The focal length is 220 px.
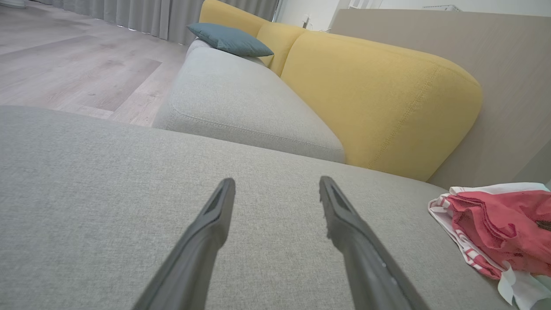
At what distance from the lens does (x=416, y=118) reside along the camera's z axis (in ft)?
1.97

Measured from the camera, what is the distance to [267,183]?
0.970 ft

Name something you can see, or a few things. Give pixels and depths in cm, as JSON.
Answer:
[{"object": "yellow sofa backrest", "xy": [381, 94], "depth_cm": 67.5}, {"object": "blue pillow", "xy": [229, 39], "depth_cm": 147.8}, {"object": "garment", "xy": [499, 221], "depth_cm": 28.9}]

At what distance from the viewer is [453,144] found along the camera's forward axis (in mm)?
685

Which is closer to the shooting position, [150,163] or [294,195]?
[150,163]

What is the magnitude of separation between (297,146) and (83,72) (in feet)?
4.88

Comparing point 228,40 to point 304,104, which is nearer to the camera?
point 304,104

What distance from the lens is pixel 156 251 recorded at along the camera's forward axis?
0.549ft

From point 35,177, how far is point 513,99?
103.5cm

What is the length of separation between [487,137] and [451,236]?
52.2 centimetres

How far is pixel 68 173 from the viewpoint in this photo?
0.21 metres

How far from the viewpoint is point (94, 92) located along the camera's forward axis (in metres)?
1.12

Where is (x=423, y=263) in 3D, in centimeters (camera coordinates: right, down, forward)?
(18.6, 13.7, 25.8)

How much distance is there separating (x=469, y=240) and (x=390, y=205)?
12.9cm

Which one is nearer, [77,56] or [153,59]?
[77,56]

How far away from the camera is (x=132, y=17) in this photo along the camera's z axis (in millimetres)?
2881

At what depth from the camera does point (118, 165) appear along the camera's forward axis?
0.780 feet

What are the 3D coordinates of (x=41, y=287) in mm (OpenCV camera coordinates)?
(-149, 84, 122)
